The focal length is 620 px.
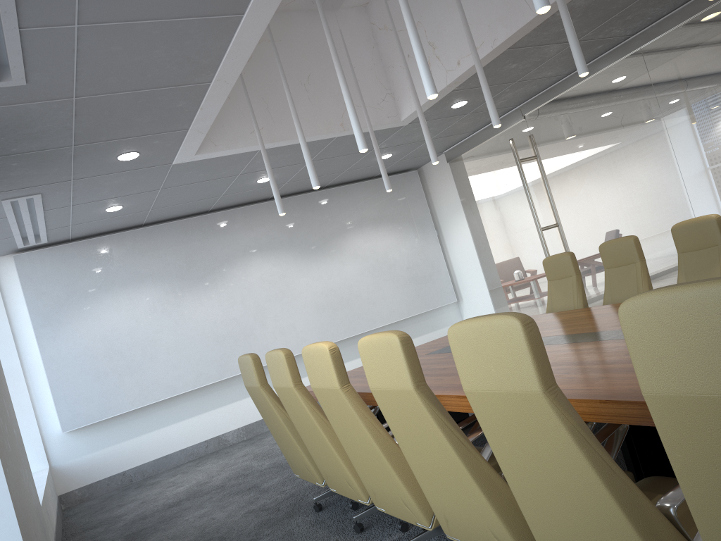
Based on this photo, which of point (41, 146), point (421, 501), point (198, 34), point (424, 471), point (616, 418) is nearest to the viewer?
point (616, 418)

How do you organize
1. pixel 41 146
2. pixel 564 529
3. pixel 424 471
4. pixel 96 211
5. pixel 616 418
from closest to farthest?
pixel 564 529
pixel 616 418
pixel 424 471
pixel 41 146
pixel 96 211

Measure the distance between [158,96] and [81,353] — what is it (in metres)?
4.99

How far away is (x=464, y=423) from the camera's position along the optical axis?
141 inches

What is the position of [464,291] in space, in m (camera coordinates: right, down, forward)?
(1.86, 0.37, 11.19)

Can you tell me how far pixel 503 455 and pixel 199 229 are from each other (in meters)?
7.83

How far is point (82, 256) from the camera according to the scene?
8695mm

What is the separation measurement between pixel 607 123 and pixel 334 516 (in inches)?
224

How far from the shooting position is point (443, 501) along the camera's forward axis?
9.85 feet

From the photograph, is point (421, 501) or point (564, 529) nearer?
point (564, 529)

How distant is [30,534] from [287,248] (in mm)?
6198

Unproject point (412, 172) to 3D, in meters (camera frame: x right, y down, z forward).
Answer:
(0.94, -1.76, 11.25)

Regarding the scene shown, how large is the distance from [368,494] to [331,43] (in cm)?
326

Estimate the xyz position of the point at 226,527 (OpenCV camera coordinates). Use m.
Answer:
(-1.17, 2.23, 5.42)

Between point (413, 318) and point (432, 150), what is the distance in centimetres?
523

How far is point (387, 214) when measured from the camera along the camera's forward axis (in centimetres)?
1088

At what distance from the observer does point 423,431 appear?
9.12 ft

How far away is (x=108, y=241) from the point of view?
8.87 m

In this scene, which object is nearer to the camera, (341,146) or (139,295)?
(341,146)

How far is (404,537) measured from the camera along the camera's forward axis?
4076mm

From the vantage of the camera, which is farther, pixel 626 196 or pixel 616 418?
pixel 626 196

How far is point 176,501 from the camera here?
6.87 meters

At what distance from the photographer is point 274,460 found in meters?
7.45
